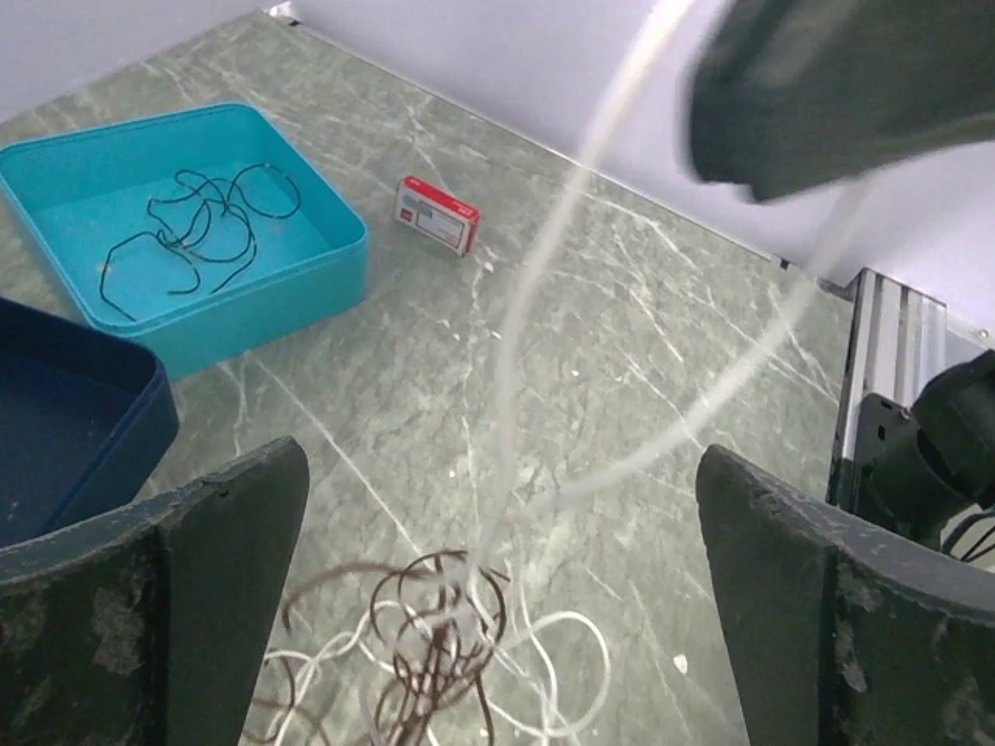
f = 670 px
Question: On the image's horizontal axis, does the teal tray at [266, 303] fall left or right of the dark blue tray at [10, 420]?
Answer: right

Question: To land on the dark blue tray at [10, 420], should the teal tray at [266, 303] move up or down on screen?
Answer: down

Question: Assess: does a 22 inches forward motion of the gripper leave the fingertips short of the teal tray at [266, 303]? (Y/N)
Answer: N

